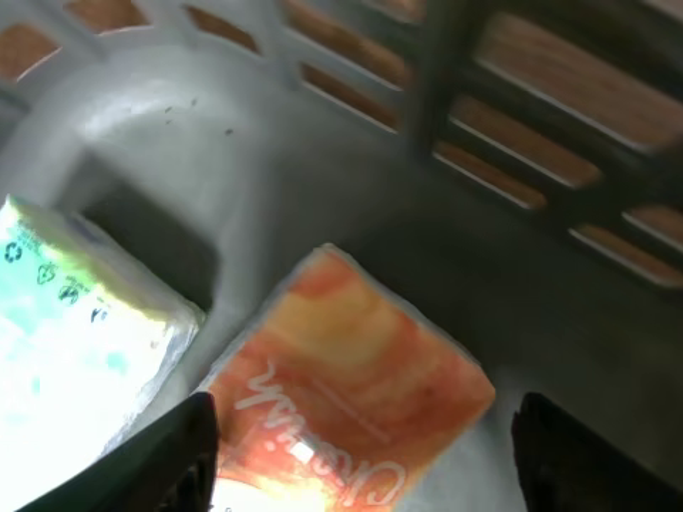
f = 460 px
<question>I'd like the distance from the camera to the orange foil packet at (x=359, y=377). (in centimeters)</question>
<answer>around 9.8cm</answer>
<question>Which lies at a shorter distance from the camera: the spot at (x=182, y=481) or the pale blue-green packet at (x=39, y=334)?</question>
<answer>the spot at (x=182, y=481)</answer>
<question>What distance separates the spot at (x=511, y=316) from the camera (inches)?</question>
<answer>around 4.7in</answer>
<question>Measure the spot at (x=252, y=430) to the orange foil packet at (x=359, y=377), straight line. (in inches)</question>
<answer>around 1.0in</answer>
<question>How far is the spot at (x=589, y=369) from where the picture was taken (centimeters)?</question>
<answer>around 11.6cm</answer>
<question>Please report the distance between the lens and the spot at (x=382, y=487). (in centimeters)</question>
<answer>around 9.7cm</answer>
